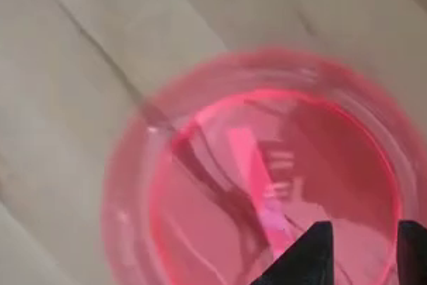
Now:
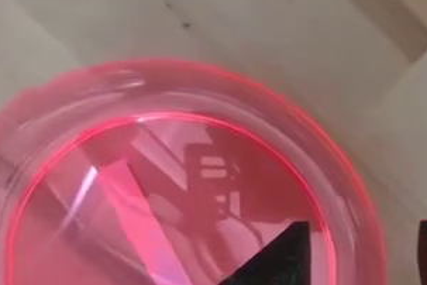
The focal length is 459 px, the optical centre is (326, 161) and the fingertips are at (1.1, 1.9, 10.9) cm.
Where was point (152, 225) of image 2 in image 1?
[266, 180]
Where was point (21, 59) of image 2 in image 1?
[186, 44]
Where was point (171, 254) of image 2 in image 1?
[277, 205]
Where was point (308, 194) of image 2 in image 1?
[388, 167]
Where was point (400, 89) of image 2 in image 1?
out of view
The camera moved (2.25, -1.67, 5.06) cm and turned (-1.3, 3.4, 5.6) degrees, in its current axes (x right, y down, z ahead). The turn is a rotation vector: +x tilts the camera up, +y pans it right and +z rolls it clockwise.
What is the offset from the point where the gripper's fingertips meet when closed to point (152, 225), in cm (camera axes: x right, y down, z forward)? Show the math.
Same point in image 1: (266, 180)
Lens distortion: small
Without the rotation = (266, 180) rotated by (1.3, -3.4, -5.6) degrees = (240, 177)
Disparity in x = 240 - 152 = 88 px
Pixels from centre = 240 - 326 = -86 px
Depth = (focal length * move right - pixels from centre * move ahead) / disparity = (459 * 2.25 - (-86) * 5.06) / 88 = (1032.75 - (-435.16)) / 88 = 1467.91 / 88 = 16.7 cm
Right of the camera = (x - centre x) * depth / focal length = (152 - 326) * 16.7 / 459 = -6.3 cm
Down from the camera = (y - centre y) * depth / focal length = (225 - 161) * 16.7 / 459 = 2.3 cm
Offset = (right, down, depth) - fingertips = (-6.3, 2.3, 16.7) - (1.1, 1.9, 10.9) = (-7.4, 0.4, 5.8) cm
Would the fingertips close on that exact spot? no
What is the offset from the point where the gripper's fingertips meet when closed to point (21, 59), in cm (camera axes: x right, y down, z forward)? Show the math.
Same point in image 1: (186, 44)
Lens distortion: small
Without the rotation = (186, 44) rotated by (1.3, -3.4, -5.6) degrees = (143, 46)
Disparity in x = 143 - 21 = 122 px
Pixels from centre = 143 - 326 = -183 px
Depth = (focal length * move right - pixels from centre * move ahead) / disparity = (459 * 2.25 - (-183) * 5.06) / 122 = (1032.75 - (-925.98)) / 122 = 1958.73 / 122 = 16.1 cm
Right of the camera = (x - centre x) * depth / focal length = (21 - 326) * 16.1 / 459 = -10.7 cm
Down from the camera = (y - centre y) * depth / focal length = (59 - 161) * 16.1 / 459 = -3.6 cm
Offset = (right, down, depth) - fingertips = (-10.7, -3.6, 16.1) - (1.1, 1.9, 10.9) = (-11.8, -5.5, 5.2) cm
Would the fingertips close on that exact spot? no
